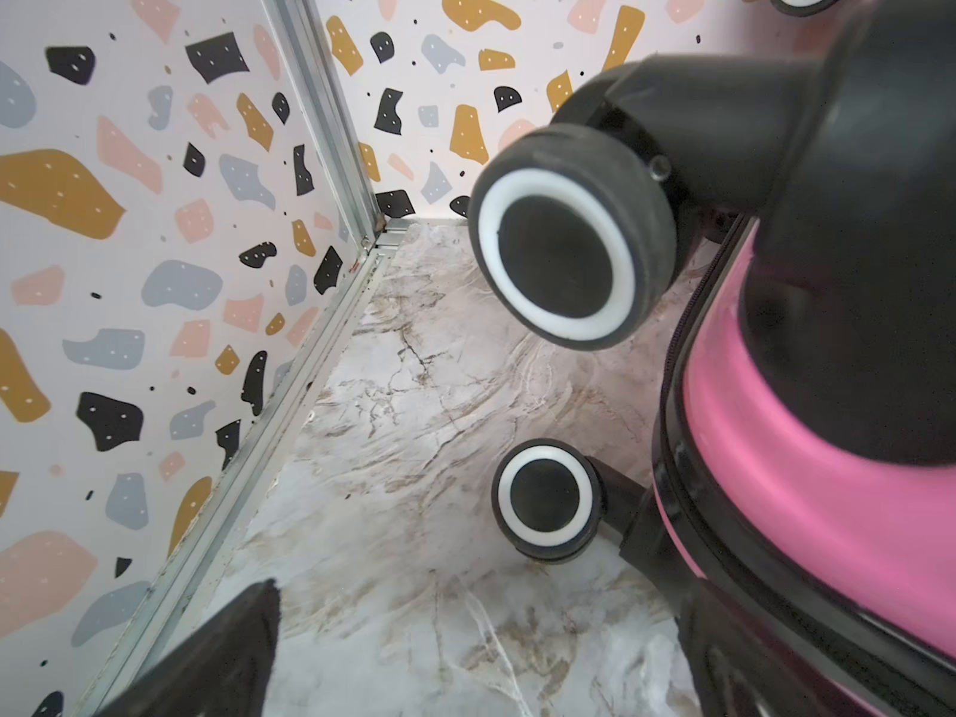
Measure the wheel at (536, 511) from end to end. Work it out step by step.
Real span ≈ 5.4 cm
Endpoints: (510, 541), (584, 457)
Span in the image = sqrt((584 - 510)^2 + (541 - 457)^2) = 112 px
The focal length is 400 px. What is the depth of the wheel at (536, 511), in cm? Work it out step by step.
Depth = focal length * real span / span in the image = 400 * 5.4 / 112 = 19.3 cm
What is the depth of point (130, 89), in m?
0.26
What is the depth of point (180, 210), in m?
0.30
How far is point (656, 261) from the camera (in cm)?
9.1
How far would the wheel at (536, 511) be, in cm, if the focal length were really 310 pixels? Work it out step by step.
Depth = focal length * real span / span in the image = 310 * 5.4 / 112 = 14.9 cm
